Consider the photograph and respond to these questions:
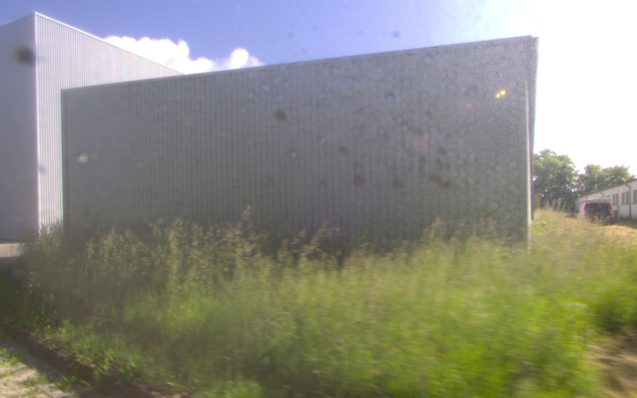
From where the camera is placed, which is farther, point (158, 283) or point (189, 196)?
point (189, 196)

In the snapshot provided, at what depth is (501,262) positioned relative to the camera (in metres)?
4.94

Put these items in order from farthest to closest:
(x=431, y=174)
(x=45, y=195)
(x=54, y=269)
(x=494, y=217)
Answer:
(x=45, y=195), (x=431, y=174), (x=494, y=217), (x=54, y=269)

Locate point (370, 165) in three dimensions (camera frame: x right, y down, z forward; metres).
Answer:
(1.14, -0.71, 8.72)

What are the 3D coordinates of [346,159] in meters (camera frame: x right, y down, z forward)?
(0.62, -0.85, 8.96)

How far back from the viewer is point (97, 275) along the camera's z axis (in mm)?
6099

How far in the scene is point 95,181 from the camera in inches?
520

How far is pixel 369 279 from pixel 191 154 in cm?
762

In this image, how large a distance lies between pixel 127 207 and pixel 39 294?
6708mm

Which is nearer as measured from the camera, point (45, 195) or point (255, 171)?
point (255, 171)

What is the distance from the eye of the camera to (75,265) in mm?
6665

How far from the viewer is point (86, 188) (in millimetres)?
13461

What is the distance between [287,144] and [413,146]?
3079mm

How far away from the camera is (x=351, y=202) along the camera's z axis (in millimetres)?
8923

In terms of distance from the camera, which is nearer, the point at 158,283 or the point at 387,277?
the point at 387,277

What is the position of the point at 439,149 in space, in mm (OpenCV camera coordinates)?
(2449, -962, 8049)

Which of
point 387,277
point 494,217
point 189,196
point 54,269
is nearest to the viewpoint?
point 387,277

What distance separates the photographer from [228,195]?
10.6 metres

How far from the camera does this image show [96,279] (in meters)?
5.58

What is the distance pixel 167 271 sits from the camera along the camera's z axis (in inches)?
233

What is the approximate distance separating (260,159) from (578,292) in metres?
7.47

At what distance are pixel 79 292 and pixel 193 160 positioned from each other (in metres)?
6.19

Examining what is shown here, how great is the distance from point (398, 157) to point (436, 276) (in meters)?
3.71
